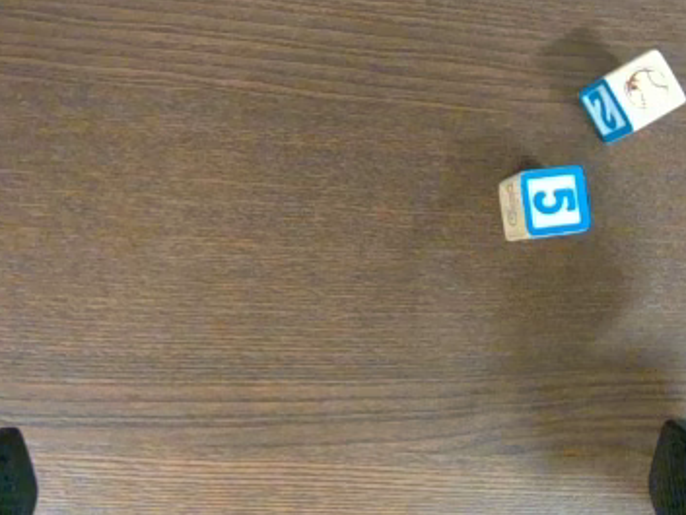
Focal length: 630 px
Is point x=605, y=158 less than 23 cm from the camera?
Nope

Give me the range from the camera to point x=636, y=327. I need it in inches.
Around 12.5 in

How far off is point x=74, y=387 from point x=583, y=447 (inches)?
Around 9.8 in

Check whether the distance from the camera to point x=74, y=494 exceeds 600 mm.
Nope

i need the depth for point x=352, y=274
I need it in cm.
Around 30.9 cm

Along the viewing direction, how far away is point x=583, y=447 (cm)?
Around 31.3 cm

